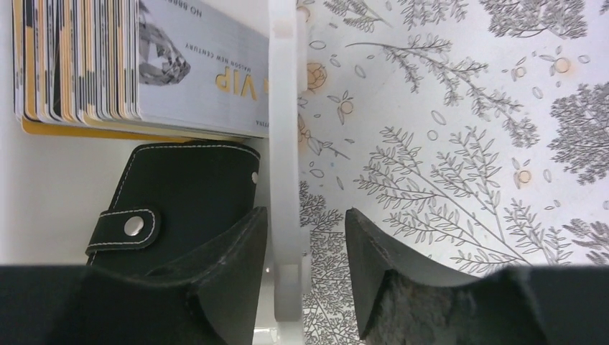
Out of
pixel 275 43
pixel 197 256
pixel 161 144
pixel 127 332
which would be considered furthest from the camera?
pixel 161 144

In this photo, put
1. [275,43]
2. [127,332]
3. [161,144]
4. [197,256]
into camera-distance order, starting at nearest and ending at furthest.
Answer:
[127,332]
[197,256]
[275,43]
[161,144]

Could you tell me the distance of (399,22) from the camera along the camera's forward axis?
190 mm

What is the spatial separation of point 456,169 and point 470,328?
16.4 centimetres

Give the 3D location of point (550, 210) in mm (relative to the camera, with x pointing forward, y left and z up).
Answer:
(189, -149, -21)

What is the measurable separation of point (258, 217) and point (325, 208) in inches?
2.75

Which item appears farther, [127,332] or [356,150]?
[356,150]

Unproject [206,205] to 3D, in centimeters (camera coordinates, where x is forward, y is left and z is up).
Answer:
(15.7, 5.1, -1.5)

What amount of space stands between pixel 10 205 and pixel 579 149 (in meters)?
0.291

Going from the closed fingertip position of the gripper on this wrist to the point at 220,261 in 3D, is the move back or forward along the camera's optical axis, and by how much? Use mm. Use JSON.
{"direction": "back", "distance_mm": 67}

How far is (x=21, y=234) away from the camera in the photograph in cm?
12.2

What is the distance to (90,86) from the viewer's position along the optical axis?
0.117 m

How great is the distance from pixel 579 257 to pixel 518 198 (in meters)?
0.052

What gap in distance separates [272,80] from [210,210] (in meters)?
0.077

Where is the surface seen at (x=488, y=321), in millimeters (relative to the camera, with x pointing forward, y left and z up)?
(38, -23, -18)

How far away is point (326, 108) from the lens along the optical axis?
0.625ft

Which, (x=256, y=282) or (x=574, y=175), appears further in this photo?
(x=574, y=175)

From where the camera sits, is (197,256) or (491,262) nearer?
(197,256)

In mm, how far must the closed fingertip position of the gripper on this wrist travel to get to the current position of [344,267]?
61

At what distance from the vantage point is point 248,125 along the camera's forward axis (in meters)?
0.159

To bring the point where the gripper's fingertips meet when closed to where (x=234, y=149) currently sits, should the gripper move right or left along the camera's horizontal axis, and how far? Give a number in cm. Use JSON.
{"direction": "left", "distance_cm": 3.9}

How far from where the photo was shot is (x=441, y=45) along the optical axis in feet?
0.621

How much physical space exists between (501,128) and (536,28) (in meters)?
0.065

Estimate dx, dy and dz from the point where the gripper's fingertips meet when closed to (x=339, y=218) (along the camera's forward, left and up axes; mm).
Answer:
(41, -20, -8)

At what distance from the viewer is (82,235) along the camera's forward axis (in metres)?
0.150

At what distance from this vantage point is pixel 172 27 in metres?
0.123

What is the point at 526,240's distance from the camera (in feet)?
0.620
